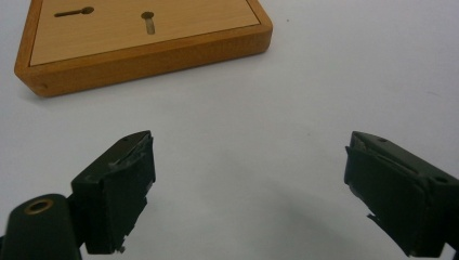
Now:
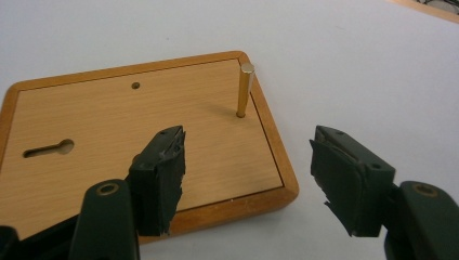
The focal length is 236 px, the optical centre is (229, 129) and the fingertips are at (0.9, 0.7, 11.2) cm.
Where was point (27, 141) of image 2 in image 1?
[56, 6]
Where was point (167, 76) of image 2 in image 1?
out of view
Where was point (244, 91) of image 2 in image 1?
out of view
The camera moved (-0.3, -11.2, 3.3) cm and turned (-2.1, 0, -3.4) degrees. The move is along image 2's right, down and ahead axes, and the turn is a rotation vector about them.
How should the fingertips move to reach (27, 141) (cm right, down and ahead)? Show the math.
Same point in image 1: (56, 6)
Lens distortion: small
With the camera's turn undone = (56, 6) rotated by (2.1, 0, 3.4) degrees = (60, -16)
Disparity in y = -16 - 141 = -157 px
Pixels from centre = -16 - 129 = -145 px
Depth = (focal length * move down - pixels from centre * move ahead) / disparity = (236 * (-11.2) - (-145) * 3.3) / (-157) = (-2643.2 - (-478.5)) / (-157) = -2164.7 / (-157) = 13.8 cm
Right of the camera = (x - centre x) * depth / focal length = (27 - 229) * 13.8 / 236 = -11.8 cm
Down from the camera = (y - centre y) * depth / focal length = (141 - 129) * 13.8 / 236 = 0.7 cm
From the fingertips = (right, down, depth) - fingertips = (-11.8, 0.7, 13.8) - (0.9, 0.7, 11.2) = (-12.7, 0.0, 2.6) cm
If I closed now, would that point be between the fingertips? no
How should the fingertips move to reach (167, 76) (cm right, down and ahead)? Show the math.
Same point in image 1: out of view, so can't triangulate
Estimated depth ≈ 17.0 cm
Right of the camera = (x - centre x) * depth / focal length = (167 - 229) * 17.0 / 236 = -4.5 cm
Down from the camera = (y - centre y) * depth / focal length = (76 - 129) * 17.0 / 236 = -3.8 cm
From the fingertips = (right, down, depth) - fingertips = (-4.5, -3.8, 17.0) - (0.9, 0.7, 11.2) = (-5.4, -4.5, 5.8) cm
If I closed now, would that point be between the fingertips? no
